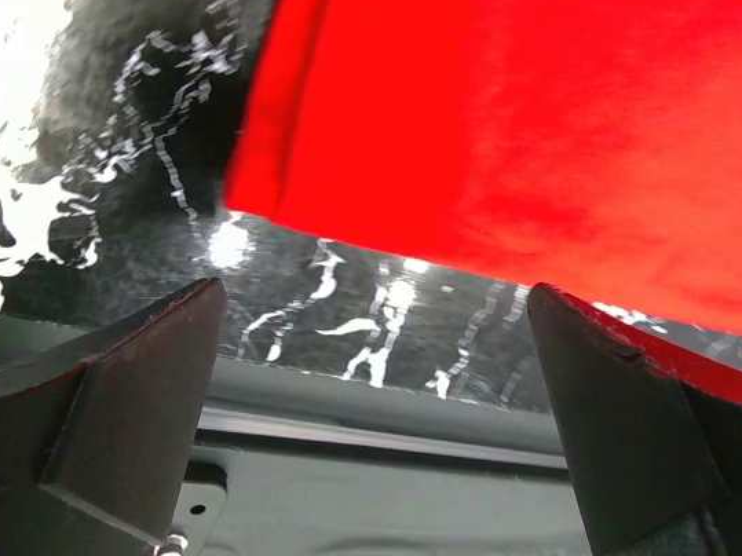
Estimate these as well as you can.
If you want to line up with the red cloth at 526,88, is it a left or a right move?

Looks like right.

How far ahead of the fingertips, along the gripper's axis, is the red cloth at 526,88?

Still 2.8 in.

